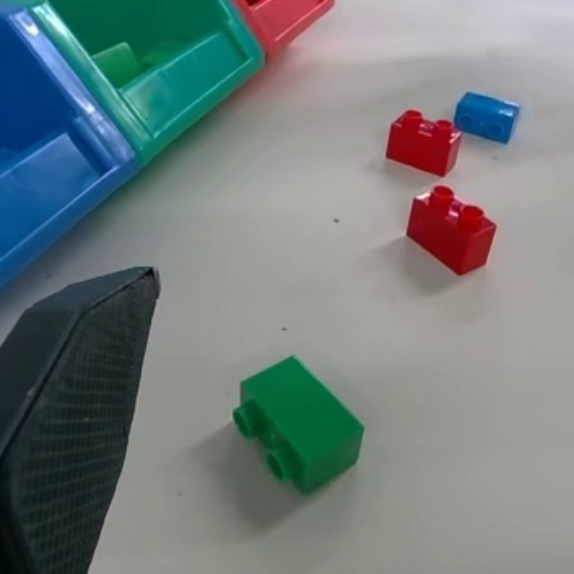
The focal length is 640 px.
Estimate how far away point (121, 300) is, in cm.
8.5
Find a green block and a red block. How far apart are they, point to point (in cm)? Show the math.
Green block: pixel (309, 436), depth ≈ 15.9 cm
Red block: pixel (447, 226), depth ≈ 23.7 cm
Offset in the image plane ≈ 7.4 cm
Depth offset = 23.7 - 15.9 = 7.8 cm
Straight-line distance = sqrt(offset in the image plane^2 + depth offset^2) = sqrt(7.4^2 + 7.8^2) = 10.8 cm
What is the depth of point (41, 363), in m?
0.066
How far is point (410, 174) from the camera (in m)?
0.294
